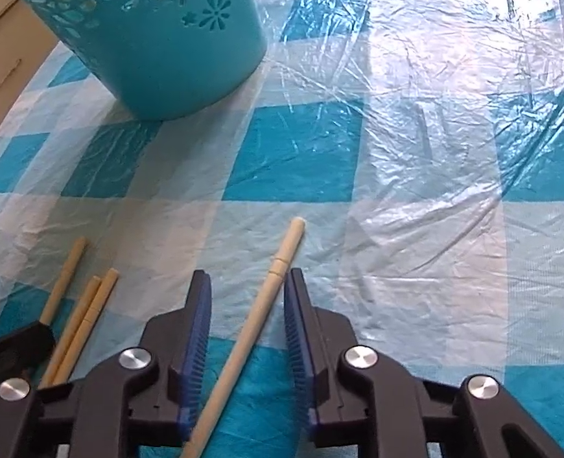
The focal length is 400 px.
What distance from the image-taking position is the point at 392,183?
148 millimetres

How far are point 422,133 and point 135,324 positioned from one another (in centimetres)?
13.9

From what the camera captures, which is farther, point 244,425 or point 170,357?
point 244,425

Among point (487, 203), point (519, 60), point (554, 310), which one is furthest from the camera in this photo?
point (519, 60)

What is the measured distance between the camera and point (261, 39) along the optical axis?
8.27 inches

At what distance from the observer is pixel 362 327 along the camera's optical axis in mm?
123

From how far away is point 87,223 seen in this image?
0.19 m

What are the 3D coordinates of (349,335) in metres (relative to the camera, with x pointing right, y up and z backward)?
(0.016, -0.026, -0.094)

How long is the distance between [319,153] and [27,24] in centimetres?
139.6

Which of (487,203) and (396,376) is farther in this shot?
(487,203)

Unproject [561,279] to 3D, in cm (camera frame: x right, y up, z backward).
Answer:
(9.1, -1.9, -10.6)

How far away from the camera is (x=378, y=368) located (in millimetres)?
79

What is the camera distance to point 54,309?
0.16m

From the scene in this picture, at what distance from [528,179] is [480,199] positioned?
22 millimetres

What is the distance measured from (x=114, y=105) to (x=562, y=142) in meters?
0.26

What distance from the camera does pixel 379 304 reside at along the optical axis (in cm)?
12.5

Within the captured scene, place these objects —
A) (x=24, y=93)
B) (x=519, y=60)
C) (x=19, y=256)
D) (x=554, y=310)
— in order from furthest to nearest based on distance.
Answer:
(x=24, y=93)
(x=19, y=256)
(x=519, y=60)
(x=554, y=310)

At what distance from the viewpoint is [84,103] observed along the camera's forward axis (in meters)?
0.26

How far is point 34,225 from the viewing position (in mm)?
201

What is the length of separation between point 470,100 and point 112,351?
0.604ft

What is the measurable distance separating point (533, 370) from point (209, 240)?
0.13 metres

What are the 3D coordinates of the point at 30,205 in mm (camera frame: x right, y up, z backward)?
(-155, 11, -212)
